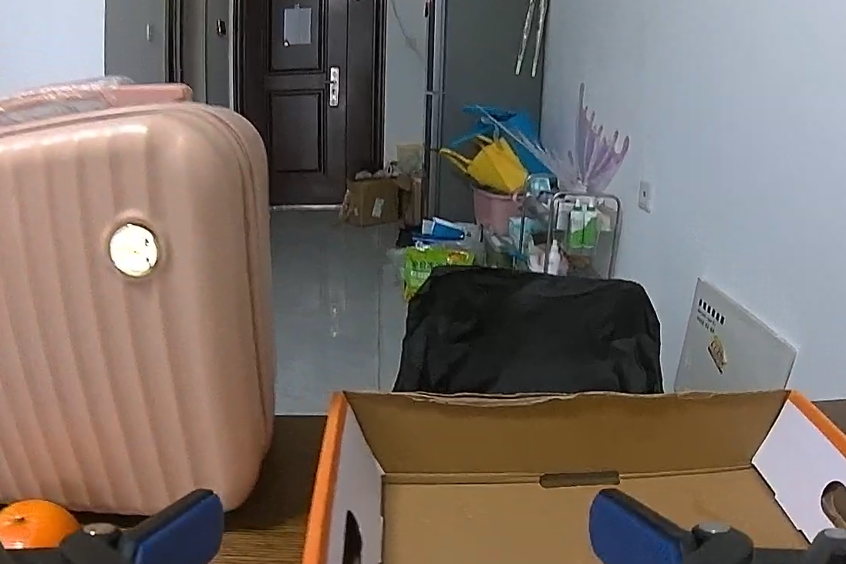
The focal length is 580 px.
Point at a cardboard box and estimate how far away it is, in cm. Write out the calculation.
Pixel: (370, 204)
Opposite edges: (344, 201), (399, 201)
Size in pixels = 399 - 344 = 55 px
Real size ≈ 39.5 cm
Depth = focal length · real size / size in pixels = 580 · 39.5 / 55 = 416.5 cm
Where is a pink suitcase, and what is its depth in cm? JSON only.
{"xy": [48, 298], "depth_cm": 24.7}
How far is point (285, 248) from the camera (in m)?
3.571
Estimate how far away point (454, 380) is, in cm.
112.7
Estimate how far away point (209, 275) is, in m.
0.258
